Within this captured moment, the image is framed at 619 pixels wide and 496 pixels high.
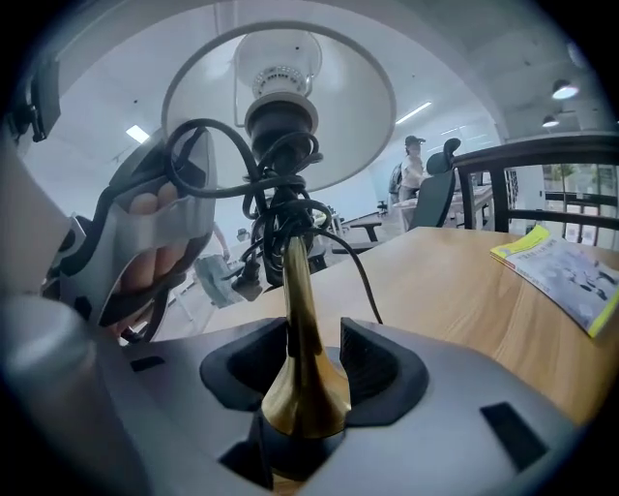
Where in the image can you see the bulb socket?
(281, 112)

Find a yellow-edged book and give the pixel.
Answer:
[570, 271]

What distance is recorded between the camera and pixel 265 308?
1.068 ft

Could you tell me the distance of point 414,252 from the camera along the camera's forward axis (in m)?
0.359

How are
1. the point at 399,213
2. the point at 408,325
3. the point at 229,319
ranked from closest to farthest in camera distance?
1. the point at 408,325
2. the point at 229,319
3. the point at 399,213

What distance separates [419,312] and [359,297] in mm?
112

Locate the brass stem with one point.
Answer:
(296,290)

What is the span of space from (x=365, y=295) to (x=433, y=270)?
160 mm

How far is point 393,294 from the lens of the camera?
0.238 metres

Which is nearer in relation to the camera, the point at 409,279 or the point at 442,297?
the point at 442,297

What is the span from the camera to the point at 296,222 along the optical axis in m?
0.099

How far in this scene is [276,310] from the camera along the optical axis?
30.5cm

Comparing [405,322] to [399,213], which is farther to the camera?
[399,213]

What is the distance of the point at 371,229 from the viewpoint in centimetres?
108.9

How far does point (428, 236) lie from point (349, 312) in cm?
41.3

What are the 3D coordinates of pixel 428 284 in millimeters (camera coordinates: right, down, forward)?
(218, 69, 223)

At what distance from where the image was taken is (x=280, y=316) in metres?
0.282

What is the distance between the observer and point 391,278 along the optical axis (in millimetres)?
289

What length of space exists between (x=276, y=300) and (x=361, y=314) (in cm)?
21.4

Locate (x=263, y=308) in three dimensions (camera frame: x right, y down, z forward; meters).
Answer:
(-0.114, 0.149, 0.328)
